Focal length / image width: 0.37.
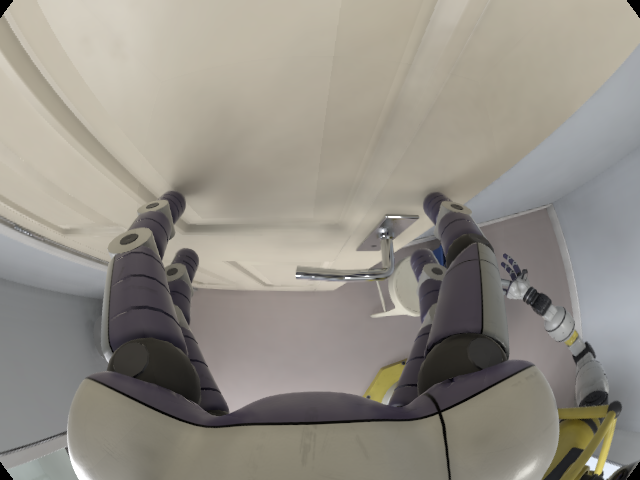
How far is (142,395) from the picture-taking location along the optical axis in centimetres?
3.2

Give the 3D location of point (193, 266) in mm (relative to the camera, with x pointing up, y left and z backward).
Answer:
(-24, 115, -192)

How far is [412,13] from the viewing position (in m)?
0.060

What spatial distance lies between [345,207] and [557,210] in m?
2.712

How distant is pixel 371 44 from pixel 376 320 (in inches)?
52.10

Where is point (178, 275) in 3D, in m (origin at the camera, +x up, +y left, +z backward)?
(-0.029, 0.114, -0.165)

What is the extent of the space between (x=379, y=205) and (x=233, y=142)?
148mm

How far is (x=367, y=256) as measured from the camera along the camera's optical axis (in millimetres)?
447

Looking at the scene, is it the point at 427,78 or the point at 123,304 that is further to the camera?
the point at 427,78

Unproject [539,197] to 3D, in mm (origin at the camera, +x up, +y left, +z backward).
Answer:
(297, -1532, -1109)

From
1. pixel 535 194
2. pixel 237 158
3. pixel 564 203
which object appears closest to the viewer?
pixel 237 158

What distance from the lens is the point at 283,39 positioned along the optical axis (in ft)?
0.232

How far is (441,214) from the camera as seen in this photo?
15.8 centimetres

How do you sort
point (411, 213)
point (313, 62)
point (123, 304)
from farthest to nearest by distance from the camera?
point (411, 213), point (313, 62), point (123, 304)

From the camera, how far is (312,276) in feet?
0.893

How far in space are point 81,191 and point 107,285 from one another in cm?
19.4

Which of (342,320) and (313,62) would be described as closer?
(313,62)

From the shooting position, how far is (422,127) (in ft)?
0.385

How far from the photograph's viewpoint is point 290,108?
0.365ft

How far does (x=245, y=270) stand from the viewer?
64.1 cm

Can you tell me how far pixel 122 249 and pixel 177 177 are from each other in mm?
100

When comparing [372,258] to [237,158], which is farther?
[372,258]

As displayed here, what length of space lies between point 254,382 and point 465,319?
53.04 inches
